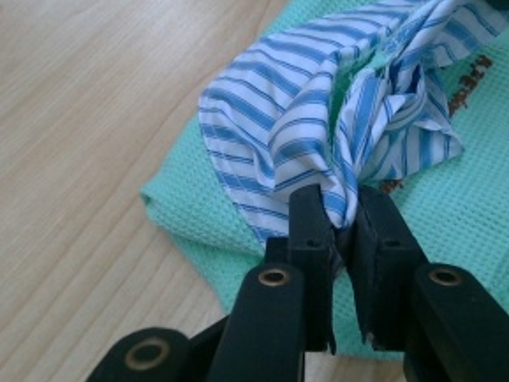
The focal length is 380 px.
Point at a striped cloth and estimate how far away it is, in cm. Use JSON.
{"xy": [324, 111], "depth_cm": 9.6}
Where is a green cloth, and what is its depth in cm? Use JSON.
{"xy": [497, 208], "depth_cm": 14.3}
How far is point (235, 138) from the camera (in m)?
0.122
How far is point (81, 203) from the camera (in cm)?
16.6
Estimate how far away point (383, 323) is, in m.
0.075
